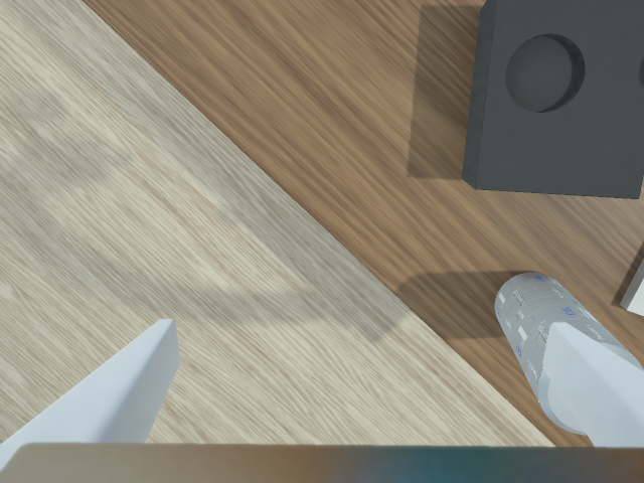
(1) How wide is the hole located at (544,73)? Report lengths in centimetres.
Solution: 4.3
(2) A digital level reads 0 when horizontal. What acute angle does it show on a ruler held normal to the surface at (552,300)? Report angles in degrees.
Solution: 0
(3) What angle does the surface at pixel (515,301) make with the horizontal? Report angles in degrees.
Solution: 90
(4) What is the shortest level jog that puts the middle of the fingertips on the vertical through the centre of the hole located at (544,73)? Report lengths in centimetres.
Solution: 11.8
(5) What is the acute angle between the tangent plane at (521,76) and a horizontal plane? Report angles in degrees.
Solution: 0
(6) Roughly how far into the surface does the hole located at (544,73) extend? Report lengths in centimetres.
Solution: 0.8
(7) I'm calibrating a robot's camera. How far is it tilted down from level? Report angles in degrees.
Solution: 74
